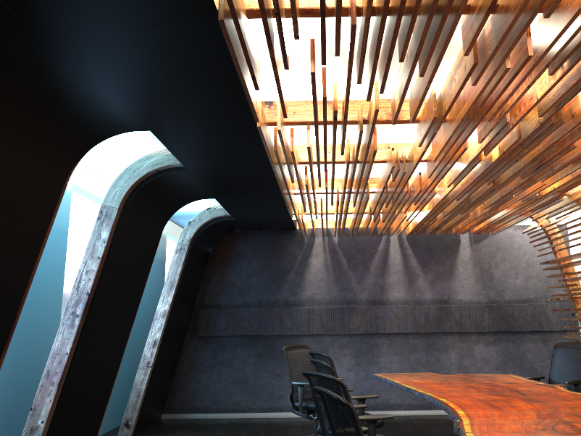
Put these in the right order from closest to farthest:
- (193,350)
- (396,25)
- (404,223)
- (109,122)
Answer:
(396,25), (109,122), (404,223), (193,350)

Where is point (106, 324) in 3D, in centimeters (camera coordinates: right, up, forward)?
(-193, -111, 699)

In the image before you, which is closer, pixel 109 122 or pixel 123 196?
pixel 109 122

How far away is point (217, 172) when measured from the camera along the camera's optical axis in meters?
6.57

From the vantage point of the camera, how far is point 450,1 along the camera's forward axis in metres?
2.66

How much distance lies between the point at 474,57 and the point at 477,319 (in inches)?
323

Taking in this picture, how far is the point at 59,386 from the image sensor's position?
6.24 m

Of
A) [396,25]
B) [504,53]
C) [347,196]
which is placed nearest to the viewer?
[396,25]

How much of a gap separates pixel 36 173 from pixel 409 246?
25.1ft

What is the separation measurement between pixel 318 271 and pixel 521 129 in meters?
6.54

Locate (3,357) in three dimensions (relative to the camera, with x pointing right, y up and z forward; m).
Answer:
(-2.13, -1.02, 4.98)

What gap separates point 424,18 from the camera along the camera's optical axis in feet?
9.59

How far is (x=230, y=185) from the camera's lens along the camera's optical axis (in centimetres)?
727

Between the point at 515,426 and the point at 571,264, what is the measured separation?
467cm

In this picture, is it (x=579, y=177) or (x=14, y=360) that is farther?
(x=14, y=360)

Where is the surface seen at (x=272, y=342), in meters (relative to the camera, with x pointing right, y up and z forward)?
(-0.29, -2.07, 11.04)

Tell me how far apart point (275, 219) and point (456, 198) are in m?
3.21

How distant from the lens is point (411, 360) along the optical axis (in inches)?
428

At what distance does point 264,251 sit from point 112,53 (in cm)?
786

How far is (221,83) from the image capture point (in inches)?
160

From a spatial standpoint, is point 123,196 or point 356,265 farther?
point 356,265

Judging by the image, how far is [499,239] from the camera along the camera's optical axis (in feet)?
36.3

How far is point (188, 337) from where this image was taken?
36.5 ft
